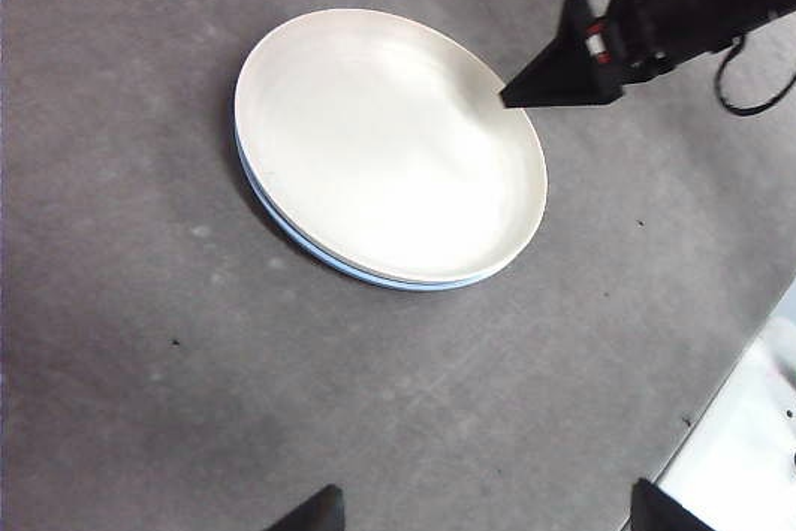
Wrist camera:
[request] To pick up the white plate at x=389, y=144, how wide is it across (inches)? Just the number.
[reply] 8.1
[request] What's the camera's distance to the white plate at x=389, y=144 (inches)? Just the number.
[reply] 18.1
